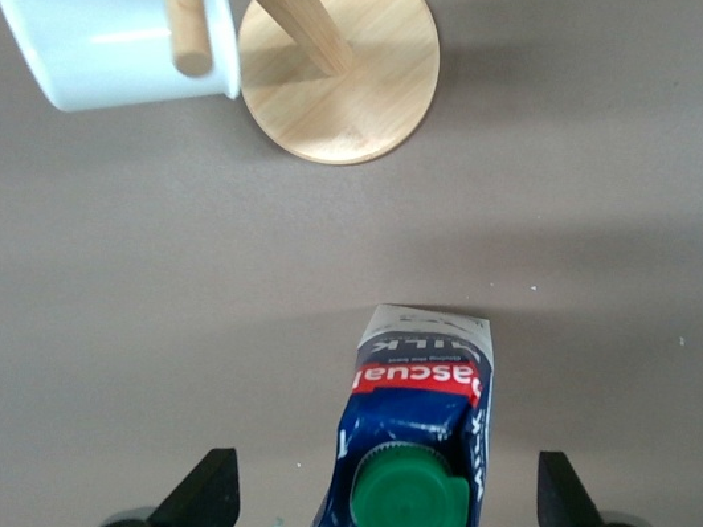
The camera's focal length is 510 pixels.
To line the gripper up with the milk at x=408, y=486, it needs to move 7 millimeters to the right.
